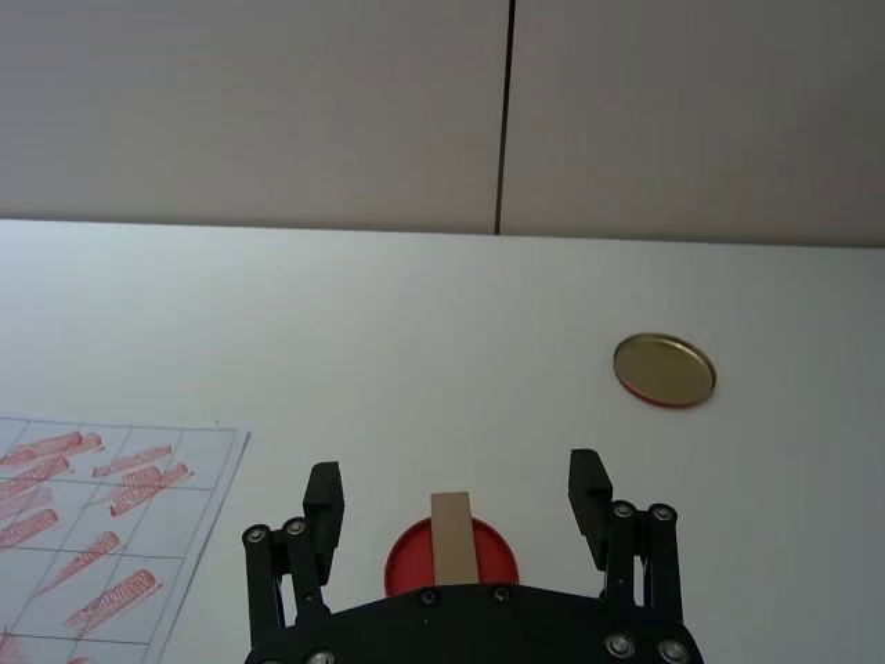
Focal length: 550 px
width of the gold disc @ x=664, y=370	6.3 centimetres
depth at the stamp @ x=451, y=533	23.7 centimetres
